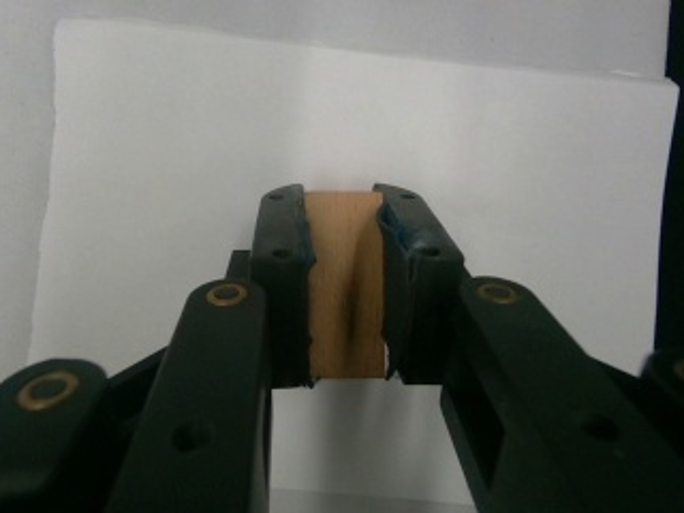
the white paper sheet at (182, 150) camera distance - 0.106 m.
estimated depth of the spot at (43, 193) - 0.103 m.
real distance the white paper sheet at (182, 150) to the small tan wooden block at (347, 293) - 0.051 m.
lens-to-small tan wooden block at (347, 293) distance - 0.095 m.
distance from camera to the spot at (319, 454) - 0.107 m.
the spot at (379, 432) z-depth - 0.108 m.
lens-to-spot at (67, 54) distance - 0.104 m.
